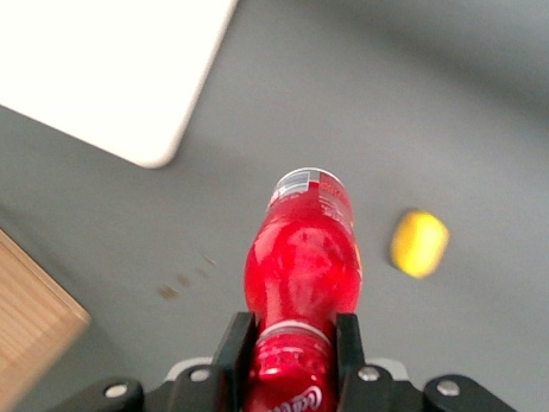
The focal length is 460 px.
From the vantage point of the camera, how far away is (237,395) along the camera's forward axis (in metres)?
0.127

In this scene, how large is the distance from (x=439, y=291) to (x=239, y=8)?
17.38 inches

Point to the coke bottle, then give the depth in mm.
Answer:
(302, 277), 157 mm

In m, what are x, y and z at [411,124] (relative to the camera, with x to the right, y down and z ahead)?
(0.170, -0.102, 0.550)

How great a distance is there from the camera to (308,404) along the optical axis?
120 millimetres

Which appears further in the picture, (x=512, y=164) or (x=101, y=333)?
(x=101, y=333)

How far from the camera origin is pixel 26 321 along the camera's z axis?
1.817ft

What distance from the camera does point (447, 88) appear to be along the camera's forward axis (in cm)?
53.7

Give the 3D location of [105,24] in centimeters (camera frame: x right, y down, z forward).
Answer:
(-19.6, -21.2, 54.0)

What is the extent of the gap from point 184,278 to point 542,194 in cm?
48.1

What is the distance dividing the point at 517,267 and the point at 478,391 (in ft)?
1.871

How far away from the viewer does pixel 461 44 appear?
52.3 centimetres

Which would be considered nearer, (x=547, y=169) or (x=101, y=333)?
(x=547, y=169)

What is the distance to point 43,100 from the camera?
22.30 inches

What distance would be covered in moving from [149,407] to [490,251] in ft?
1.880

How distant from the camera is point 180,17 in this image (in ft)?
1.746

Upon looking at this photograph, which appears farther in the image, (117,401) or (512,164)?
(512,164)

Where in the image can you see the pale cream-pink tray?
[76, 29]

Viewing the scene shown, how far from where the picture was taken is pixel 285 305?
147mm
